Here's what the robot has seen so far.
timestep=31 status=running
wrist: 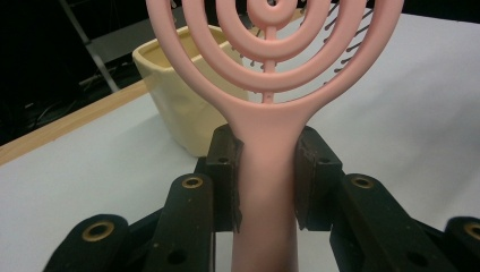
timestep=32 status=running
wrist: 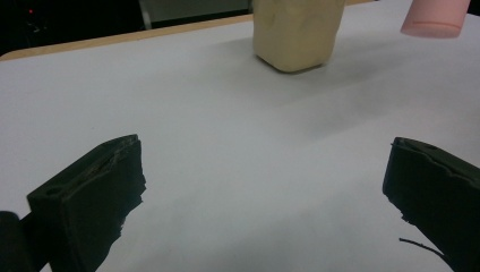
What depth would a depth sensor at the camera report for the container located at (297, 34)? Around 26 centimetres
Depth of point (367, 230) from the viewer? Around 15 centimetres
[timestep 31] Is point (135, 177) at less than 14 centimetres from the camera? Nope
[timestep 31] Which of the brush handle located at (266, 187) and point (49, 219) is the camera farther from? Point (49, 219)
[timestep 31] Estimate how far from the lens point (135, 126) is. Around 33 centimetres
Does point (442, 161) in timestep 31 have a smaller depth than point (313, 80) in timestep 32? Yep
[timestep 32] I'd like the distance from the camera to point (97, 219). Around 6 centimetres
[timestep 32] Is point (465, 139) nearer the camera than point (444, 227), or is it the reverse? Point (444, 227)
